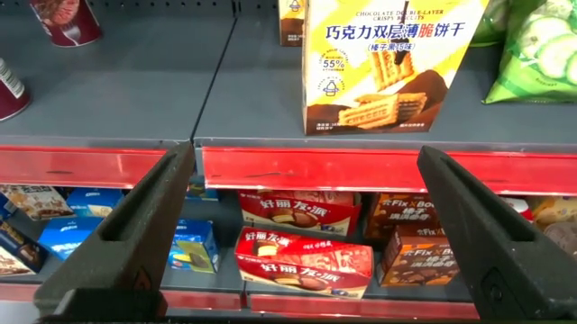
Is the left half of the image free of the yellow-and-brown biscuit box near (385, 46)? yes
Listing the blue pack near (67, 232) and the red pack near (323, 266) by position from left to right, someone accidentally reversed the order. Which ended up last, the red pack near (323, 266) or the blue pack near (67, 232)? the blue pack
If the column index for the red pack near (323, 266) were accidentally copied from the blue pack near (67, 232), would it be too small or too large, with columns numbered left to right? too small
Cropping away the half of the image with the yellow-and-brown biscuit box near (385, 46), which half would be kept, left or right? left
